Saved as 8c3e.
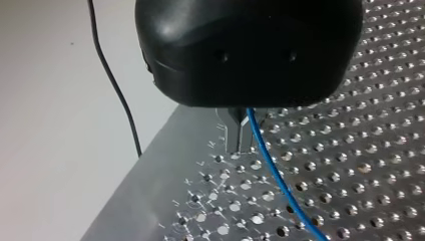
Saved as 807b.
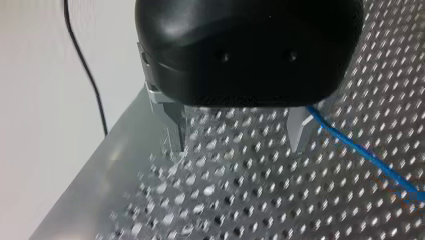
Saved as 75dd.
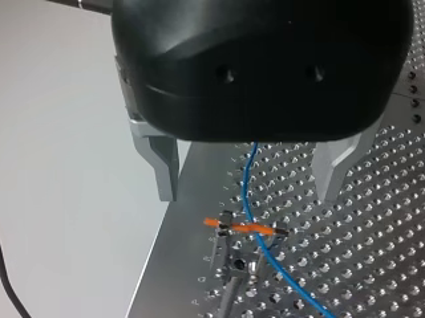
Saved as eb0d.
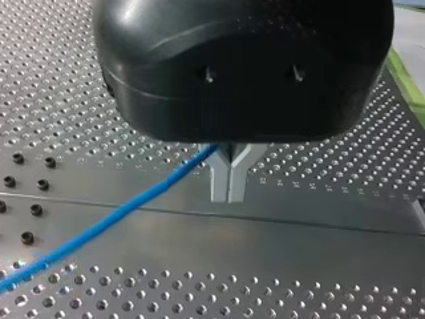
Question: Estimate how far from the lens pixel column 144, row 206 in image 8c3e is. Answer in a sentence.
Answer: The camera is 9.7 in from pixel column 144, row 206 in image 8c3e.

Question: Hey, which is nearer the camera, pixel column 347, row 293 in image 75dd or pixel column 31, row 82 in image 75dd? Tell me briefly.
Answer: Pixel column 347, row 293 in image 75dd, it seems.

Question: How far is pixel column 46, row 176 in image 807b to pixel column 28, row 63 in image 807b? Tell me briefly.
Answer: Best guess: 5.1 in.

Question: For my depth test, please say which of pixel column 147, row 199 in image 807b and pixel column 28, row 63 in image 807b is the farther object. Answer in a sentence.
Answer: The more distant is pixel column 28, row 63 in image 807b.

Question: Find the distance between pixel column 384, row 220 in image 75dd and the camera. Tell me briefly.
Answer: About 15.6 in.

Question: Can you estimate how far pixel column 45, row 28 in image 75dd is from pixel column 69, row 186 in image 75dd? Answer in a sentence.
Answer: That's roughly 11.7 in.

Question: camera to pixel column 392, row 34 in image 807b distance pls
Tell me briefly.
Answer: Maybe 15.1 in.

